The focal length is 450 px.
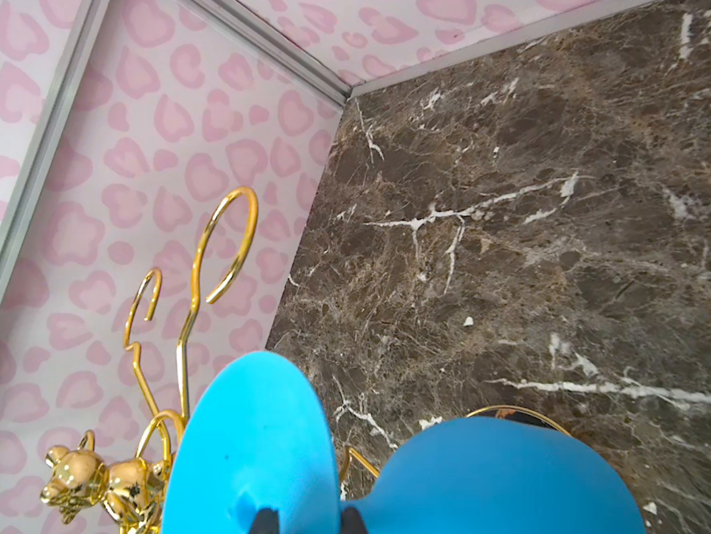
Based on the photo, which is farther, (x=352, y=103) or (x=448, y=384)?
(x=352, y=103)

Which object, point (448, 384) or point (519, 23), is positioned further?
point (519, 23)

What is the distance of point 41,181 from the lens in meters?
0.542

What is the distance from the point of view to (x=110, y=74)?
0.608 m

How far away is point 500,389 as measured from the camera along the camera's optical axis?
405 millimetres

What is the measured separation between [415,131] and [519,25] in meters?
0.155

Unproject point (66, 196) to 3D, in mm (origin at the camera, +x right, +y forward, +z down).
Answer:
(-411, 593, -94)

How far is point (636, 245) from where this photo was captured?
0.363 meters

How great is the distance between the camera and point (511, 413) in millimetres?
384

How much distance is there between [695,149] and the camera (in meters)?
0.356

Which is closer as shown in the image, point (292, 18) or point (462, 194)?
point (462, 194)

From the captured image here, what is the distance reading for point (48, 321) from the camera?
0.598 meters

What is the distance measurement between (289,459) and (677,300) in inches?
12.87

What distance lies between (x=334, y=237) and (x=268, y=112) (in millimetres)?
251

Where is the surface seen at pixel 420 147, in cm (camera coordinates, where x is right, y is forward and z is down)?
(7.9, 58.8, -14.2)

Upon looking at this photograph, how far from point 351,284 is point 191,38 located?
432 millimetres

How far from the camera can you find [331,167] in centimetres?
74.3
